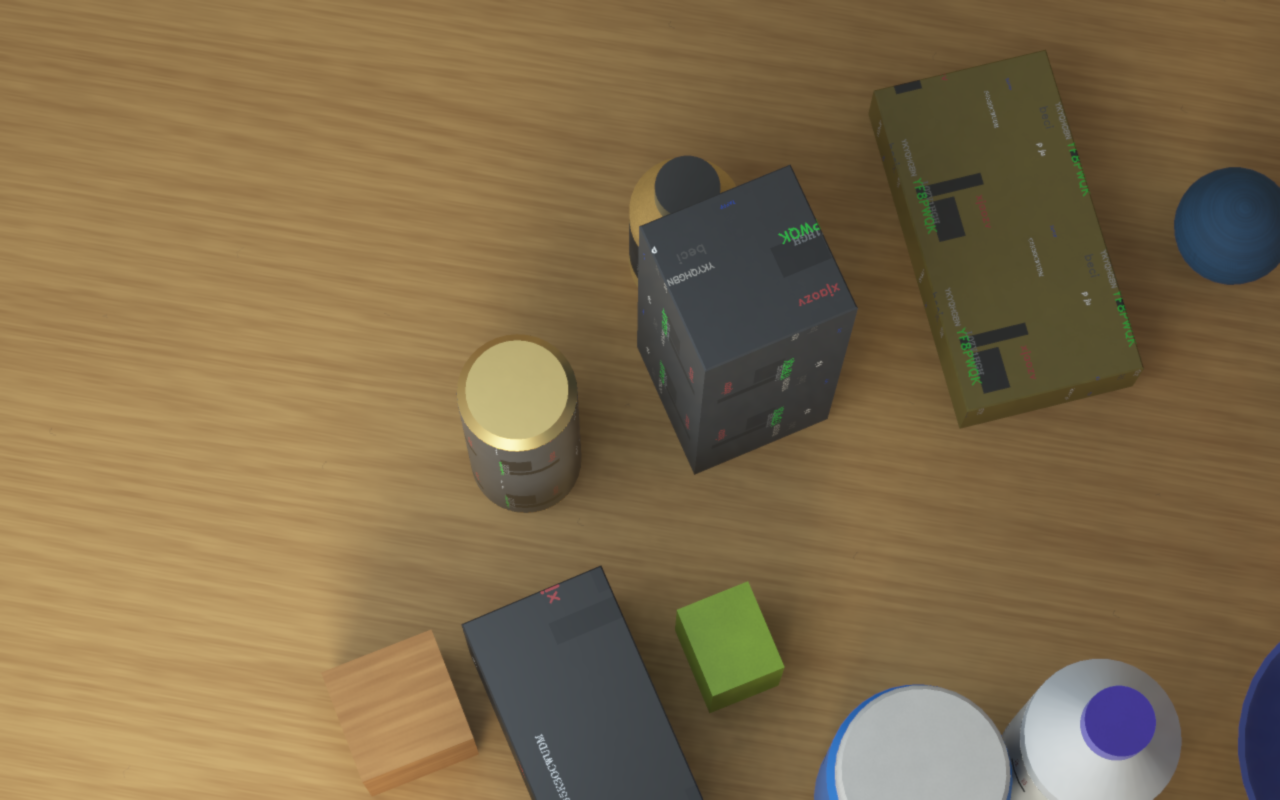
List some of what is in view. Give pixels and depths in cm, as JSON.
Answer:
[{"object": "bottle", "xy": [1094, 736], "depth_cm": 123.0}, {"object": "box", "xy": [1004, 239], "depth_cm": 140.7}]

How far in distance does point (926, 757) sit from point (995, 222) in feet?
0.927

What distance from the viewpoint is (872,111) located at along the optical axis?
56.87 inches

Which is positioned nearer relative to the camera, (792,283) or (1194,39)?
(792,283)

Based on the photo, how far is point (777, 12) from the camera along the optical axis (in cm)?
147.2

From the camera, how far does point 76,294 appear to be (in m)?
1.433

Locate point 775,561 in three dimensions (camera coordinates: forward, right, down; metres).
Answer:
(1.401, 0.065, 0.077)

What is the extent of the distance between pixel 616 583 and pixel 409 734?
5.28 inches

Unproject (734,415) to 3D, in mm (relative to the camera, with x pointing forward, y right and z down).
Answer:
(1327, 43, 7)

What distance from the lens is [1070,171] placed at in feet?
4.645

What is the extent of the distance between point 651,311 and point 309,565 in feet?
0.712

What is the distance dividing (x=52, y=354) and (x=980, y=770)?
49.6 centimetres

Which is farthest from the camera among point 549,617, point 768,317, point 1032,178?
point 1032,178

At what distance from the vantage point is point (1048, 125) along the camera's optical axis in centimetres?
142.2

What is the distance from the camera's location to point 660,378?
4.549 ft

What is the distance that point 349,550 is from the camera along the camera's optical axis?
4.598ft

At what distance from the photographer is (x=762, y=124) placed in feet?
4.781

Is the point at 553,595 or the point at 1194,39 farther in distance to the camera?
the point at 1194,39
